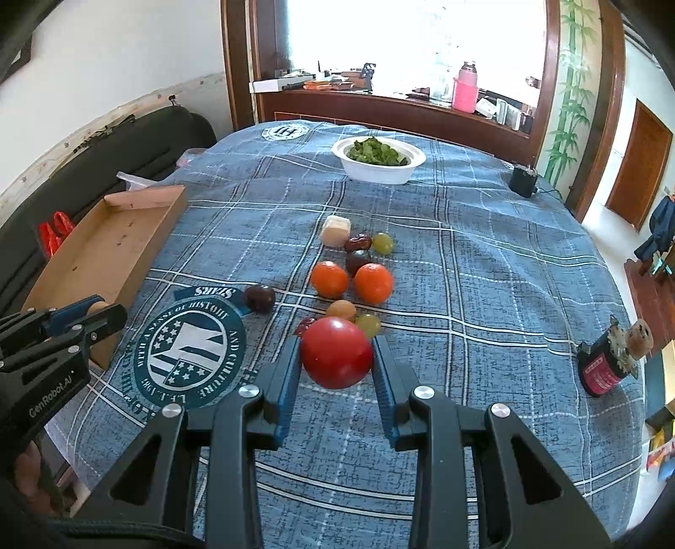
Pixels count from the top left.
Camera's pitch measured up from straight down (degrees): 44 deg
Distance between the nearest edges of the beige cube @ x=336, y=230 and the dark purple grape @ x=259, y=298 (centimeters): 8.7 cm
